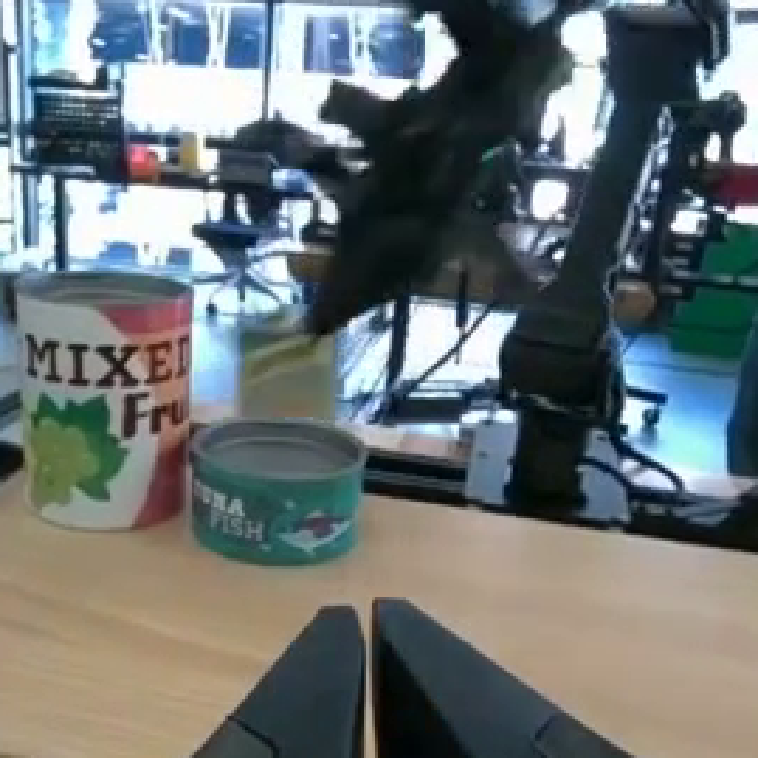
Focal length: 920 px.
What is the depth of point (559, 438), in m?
0.706
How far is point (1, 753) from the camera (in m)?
0.227
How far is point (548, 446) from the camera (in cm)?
70.8
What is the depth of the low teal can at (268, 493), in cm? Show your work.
Physical span ≈ 5.8 cm
Opposite edges: (193, 493), (362, 493)
Apparent span = 362 − 193 = 169 px
Depth = focal length × physical span / apparent span = 920 × 5.8 / 169 = 31.6 cm
